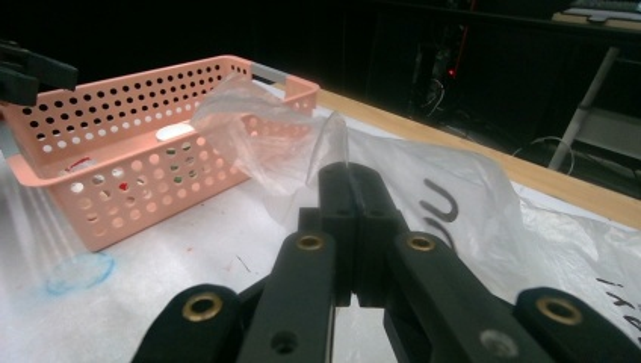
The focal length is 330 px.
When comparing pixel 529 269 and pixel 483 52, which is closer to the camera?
pixel 529 269

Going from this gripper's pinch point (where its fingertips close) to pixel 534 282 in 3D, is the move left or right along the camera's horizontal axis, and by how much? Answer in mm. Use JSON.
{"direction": "right", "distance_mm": 154}

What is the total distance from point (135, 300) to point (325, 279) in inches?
9.57

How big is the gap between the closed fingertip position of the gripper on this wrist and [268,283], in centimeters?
5.8

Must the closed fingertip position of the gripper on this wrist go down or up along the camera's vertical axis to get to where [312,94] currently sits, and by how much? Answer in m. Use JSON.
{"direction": "up", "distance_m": 0.107}

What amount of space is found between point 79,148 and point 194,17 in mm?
798

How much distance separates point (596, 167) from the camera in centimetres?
155.8

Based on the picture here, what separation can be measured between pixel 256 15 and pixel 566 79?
4.227 ft

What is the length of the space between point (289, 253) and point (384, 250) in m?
0.023

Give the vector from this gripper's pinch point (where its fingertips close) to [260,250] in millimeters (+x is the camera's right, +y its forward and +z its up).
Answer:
(-60, 175, -54)

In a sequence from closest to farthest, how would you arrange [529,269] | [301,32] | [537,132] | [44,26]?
[529,269], [44,26], [301,32], [537,132]

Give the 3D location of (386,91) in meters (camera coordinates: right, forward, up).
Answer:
(0.318, 1.578, 0.431)

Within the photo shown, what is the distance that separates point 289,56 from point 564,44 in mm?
1138

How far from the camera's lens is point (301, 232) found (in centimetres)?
7.5

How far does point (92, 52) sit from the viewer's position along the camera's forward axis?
875mm

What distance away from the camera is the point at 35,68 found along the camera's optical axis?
0.997ft

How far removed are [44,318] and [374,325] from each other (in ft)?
0.771

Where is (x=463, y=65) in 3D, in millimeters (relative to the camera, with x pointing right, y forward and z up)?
(794, 1810, 639)

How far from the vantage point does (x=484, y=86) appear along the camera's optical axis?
1.727m

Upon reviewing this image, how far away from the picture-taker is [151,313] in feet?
0.777

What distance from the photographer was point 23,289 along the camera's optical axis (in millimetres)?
255

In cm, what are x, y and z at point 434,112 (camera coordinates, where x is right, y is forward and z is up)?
(65.8, 188.2, 39.4)

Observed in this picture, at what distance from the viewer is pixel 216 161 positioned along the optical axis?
332 millimetres

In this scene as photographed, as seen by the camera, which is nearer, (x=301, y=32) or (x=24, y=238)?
(x=24, y=238)

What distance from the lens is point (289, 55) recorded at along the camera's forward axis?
135.3cm

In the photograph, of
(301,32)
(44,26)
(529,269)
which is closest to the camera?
(529,269)

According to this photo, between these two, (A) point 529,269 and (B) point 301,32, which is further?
(B) point 301,32
